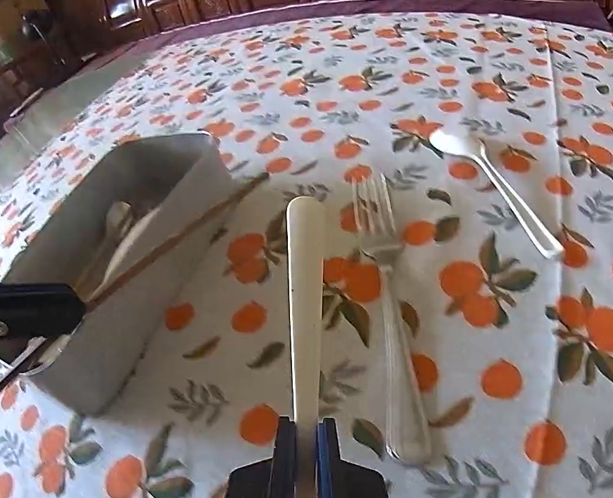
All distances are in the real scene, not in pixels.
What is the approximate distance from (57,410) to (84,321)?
0.085 metres

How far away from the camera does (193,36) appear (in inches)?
50.06

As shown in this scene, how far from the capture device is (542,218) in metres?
0.245

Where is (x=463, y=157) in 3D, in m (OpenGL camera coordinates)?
(0.114, 0.071, -0.301)

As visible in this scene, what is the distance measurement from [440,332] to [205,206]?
17.6 centimetres

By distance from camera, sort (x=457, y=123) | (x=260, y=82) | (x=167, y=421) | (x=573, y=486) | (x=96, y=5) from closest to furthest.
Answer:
(x=573, y=486)
(x=167, y=421)
(x=457, y=123)
(x=260, y=82)
(x=96, y=5)

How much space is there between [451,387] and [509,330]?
44 millimetres

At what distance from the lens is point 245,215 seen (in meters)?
0.316

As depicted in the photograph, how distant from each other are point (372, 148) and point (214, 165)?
4.90 inches

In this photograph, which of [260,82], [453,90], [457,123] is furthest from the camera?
[260,82]

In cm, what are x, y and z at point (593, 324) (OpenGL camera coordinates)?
(15.0, -3.3, -18.9)

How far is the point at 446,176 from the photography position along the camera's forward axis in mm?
292

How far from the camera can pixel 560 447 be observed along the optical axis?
0.152m

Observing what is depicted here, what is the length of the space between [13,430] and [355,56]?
0.509 metres

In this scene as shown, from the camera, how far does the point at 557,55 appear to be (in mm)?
408

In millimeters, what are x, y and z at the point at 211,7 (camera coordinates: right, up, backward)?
(-338, 902, -1392)

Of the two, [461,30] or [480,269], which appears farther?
[461,30]

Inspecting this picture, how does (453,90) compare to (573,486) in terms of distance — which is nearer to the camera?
(573,486)

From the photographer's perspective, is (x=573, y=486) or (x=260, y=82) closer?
(x=573, y=486)

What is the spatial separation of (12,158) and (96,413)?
666 mm

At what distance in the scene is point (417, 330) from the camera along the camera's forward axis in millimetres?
214

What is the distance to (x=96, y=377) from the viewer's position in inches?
8.52

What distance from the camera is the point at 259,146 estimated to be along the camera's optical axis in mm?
383
